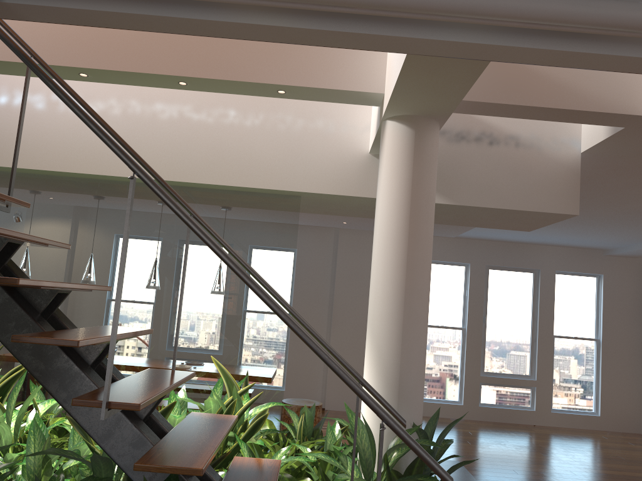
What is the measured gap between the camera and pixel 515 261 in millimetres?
8555

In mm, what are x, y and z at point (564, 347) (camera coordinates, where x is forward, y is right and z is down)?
(8491, 3720, 1642)

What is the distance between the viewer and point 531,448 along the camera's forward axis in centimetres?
675

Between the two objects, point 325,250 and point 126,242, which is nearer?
point 126,242

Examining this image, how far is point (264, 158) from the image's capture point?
12.5ft

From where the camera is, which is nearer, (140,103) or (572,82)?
(572,82)

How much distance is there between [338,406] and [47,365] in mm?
6692

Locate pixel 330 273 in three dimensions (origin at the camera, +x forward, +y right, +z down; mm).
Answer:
(8484, 148, 502)

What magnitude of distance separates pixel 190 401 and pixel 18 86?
8.16 feet

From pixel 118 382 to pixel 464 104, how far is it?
2.33 metres

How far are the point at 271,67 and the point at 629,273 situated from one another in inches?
298

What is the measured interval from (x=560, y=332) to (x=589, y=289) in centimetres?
82

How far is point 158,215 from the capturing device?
3.91m

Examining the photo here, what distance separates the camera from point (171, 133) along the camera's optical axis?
3.83 m

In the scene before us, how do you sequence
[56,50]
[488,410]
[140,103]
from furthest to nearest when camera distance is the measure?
[488,410] > [140,103] > [56,50]

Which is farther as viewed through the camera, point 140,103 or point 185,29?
point 140,103

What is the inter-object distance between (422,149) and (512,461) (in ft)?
14.7

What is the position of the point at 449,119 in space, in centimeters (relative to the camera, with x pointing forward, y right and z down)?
(387, 90, -84)

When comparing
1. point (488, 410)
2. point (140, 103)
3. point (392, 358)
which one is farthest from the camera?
point (488, 410)

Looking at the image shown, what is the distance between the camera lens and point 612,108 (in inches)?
122

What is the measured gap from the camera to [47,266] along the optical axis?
386 centimetres

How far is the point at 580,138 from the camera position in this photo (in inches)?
152

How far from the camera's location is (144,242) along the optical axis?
3887 millimetres
